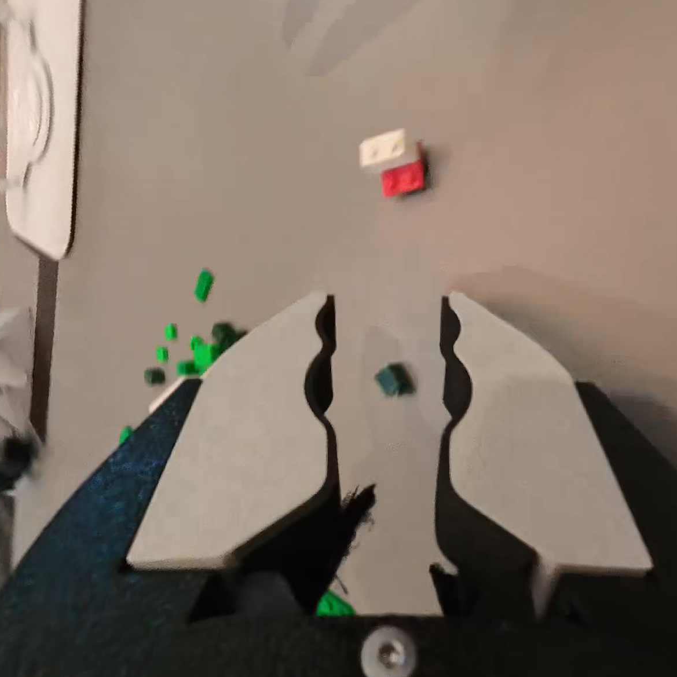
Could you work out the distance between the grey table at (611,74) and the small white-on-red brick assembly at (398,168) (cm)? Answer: 6.7
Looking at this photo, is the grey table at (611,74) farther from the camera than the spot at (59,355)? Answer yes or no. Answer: No.
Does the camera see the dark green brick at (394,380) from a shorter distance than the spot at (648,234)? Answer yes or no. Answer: No.
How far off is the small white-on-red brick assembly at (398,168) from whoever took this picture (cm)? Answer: 15.8
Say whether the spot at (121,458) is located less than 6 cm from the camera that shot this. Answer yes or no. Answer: No.
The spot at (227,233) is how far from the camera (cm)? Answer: 24.3
